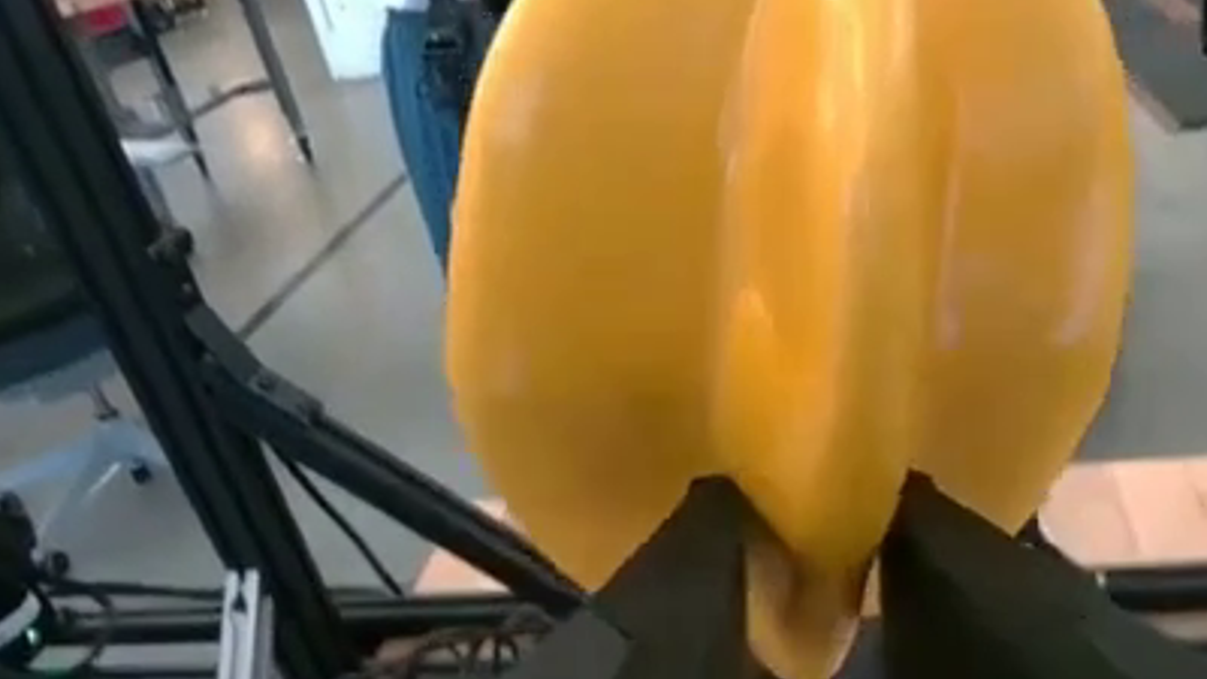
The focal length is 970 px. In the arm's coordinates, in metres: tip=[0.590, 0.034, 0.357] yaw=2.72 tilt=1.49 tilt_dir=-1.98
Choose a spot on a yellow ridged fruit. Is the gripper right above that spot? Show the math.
Yellow ridged fruit: pixel (789, 267)
Where the gripper would land: (820, 524)
Error right in the image ≈ 0.002 m
Error up in the image ≈ -0.006 m, ignoring height (the point only appears above the landing spot because of the viewpoint)
Image right, in the arm's axes = (cos(yaw), sin(yaw)) = (cos(2.72), sin(2.72)) = (-0.912, 0.409)
Image up, in the arm's axes = (-sin(yaw), cos(yaw)) = (-0.409, -0.912)
Move = error right × image right + error up × image up = 0.002 × (-0.912, 0.409) + (-0.006) × (-0.409, -0.912) = (0.001, 0.006) m
Target = tip + move = (0.590, 0.034) + (0.001, 0.006) = (0.591, 0.040) m
Distance to move = √(0.001² + 0.006²) = 0.006 m
Lined up (within 0.02 m)? 0.006 < 0.02, so yes
